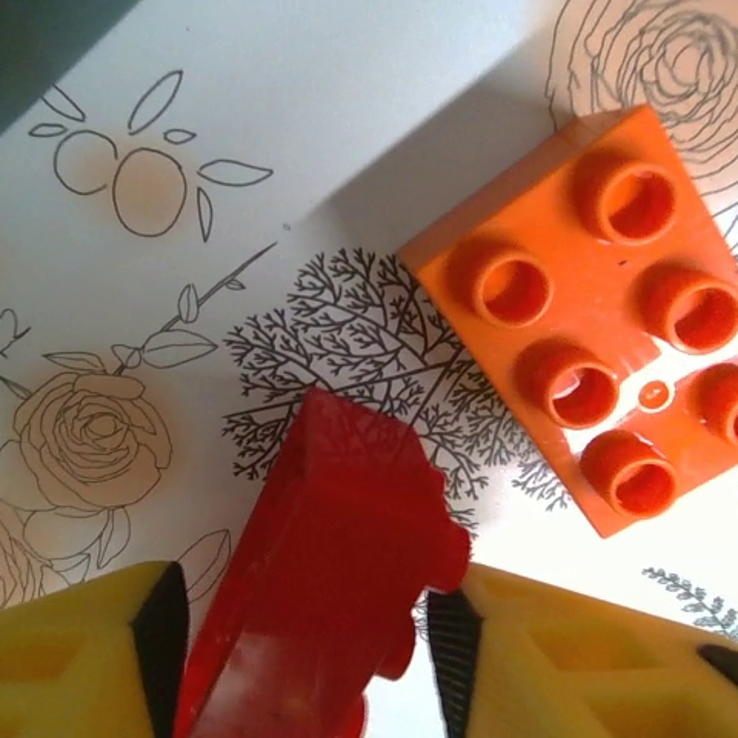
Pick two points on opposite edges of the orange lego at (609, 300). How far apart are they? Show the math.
True size ≈ 4.9 cm
Opposite edges: (514, 167), (729, 467)
Apparent size = sqrt((729 - 514)^2 + (467 - 167)^2) = 369 px
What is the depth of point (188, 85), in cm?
8.4
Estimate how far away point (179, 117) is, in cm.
8.5
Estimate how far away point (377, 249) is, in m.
0.090
